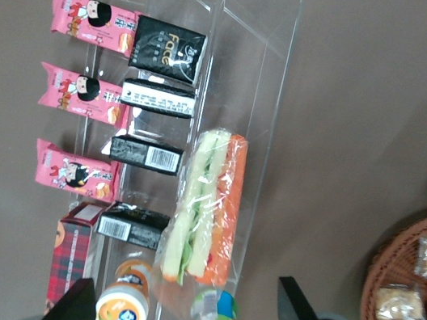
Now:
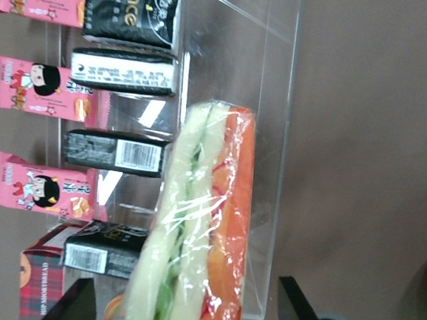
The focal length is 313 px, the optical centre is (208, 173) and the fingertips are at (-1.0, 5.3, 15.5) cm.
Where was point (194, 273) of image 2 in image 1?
[204, 238]
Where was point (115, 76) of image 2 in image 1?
[152, 102]
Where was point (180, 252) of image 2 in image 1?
[196, 225]
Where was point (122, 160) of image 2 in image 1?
[150, 161]
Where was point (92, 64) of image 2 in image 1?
[137, 91]
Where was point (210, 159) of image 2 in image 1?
[217, 170]
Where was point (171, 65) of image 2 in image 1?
[193, 99]
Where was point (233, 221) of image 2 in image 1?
[228, 210]
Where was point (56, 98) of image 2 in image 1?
[94, 104]
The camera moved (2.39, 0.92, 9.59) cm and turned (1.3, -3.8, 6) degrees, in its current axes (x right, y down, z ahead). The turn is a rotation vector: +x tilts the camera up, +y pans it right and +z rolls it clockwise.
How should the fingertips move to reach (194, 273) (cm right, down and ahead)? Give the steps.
In image 1: (204, 238)
Lens distortion: small
Corrected for the turn = (204, 238) rotated by (-1.3, 3.8, -6) degrees = (232, 245)
Disparity in x = 232 - 194 = 38 px
Pixels from centre = 232 - 208 = 24 px
Depth = (focal length × move right - pixels from centre × move ahead) / disparity = (313 × 2.39 - 24 × 9.59) / 38 = (748.07 - 230.16) / 38 = 517.91 / 38 = 13.6 cm
Right of the camera = (x - centre x) × depth / focal length = (194 - 208) × 13.6 / 313 = -0.6 cm
Down from the camera = (y - centre y) × depth / focal length = (273 - 173) × 13.6 / 313 = 4.3 cm
From the fingertips = (right, down, depth) - fingertips = (-0.6, 4.3, 13.6) - (-1.0, 5.3, 15.5) = (0.4, -1.0, -1.9) cm
Between the fingers? maybe
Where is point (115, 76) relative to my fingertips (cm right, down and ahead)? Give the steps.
In image 1: (152, 102)
Lens distortion: small
Corrected for the turn = (152, 102) rotated by (-1.3, 3.8, -6) degrees = (167, 115)
Disparity in x = 167 - 115 = 52 px
Pixels from centre = 167 - 208 = -41 px
Depth = (focal length × move right - pixels from centre × move ahead) / disparity = (313 × 2.39 - (-41) × 9.59) / 52 = (748.07 - (-393.19)) / 52 = 1141.26 / 52 = 21.9 cm
Right of the camera = (x - centre x) × depth / focal length = (115 - 208) × 21.9 / 313 = -6.5 cm
Down from the camera = (y - centre y) × depth / focal length = (76 - 173) × 21.9 / 313 = -6.8 cm
From the fingertips = (right, down, depth) - fingertips = (-6.5, -6.8, 21.9) - (-1.0, 5.3, 15.5) = (-5.5, -12.1, 6.4) cm
Between the fingers? no
